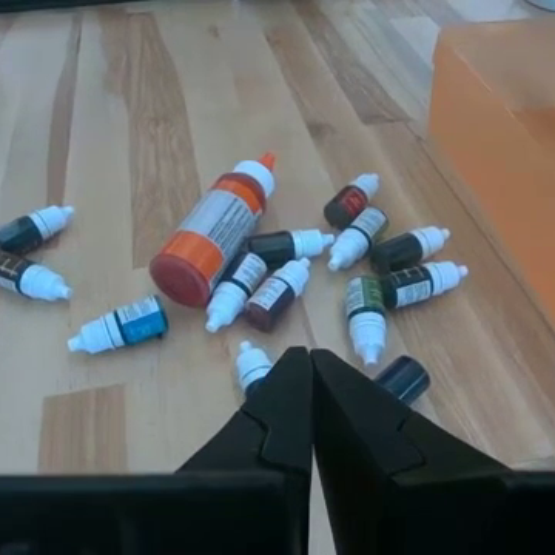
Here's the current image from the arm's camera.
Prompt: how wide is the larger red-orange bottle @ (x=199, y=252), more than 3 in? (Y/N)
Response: N.

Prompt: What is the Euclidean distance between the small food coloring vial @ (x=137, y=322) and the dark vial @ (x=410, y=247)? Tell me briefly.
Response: The distance from the small food coloring vial @ (x=137, y=322) to the dark vial @ (x=410, y=247) is 5.9 in.

